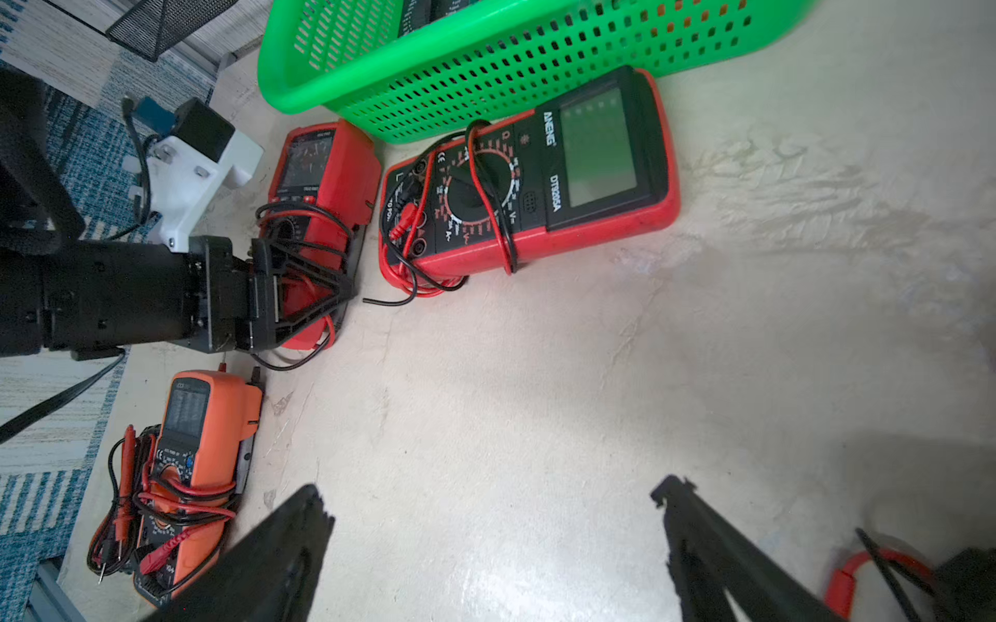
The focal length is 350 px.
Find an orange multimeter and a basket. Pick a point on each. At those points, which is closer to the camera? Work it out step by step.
Orange multimeter: at (195, 469), depth ≈ 27.8 cm
Basket: at (489, 61), depth ≈ 19.8 cm
Compare the depths: 19.8 < 27.8
Closer to the camera: basket
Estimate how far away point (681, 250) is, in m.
0.19
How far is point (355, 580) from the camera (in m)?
0.24
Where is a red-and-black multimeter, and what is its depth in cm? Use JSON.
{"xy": [579, 165], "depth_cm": 19.1}
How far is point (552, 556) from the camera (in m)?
0.18
